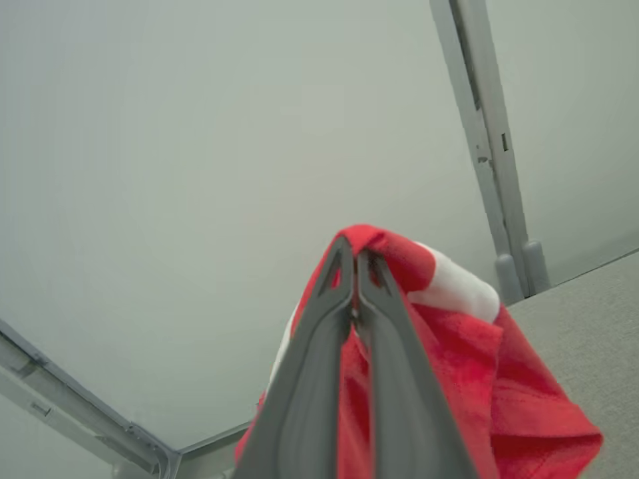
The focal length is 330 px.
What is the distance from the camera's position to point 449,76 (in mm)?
500

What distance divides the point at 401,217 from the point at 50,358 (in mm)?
805

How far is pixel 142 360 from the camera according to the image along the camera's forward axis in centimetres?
73.8

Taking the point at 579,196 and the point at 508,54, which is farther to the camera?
the point at 579,196

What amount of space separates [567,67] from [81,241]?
892 mm

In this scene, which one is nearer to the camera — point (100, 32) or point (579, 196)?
point (100, 32)

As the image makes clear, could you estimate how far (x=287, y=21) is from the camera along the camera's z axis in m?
0.458

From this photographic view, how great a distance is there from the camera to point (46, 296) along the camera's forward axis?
2.138 ft

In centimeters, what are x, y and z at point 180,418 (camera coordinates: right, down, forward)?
(-34.1, 44.4, 83.0)

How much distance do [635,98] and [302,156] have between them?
1.991 ft

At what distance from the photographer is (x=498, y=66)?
1.630 feet

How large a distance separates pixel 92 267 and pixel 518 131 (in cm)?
81.7

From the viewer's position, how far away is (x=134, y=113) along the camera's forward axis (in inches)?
19.72

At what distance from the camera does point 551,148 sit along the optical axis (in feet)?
1.827

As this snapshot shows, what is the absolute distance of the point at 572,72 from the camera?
1.633 feet

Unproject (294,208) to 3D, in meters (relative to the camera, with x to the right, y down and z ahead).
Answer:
(-0.043, -0.056, 0.591)

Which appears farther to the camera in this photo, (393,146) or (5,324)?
(5,324)

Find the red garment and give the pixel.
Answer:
[504,380]
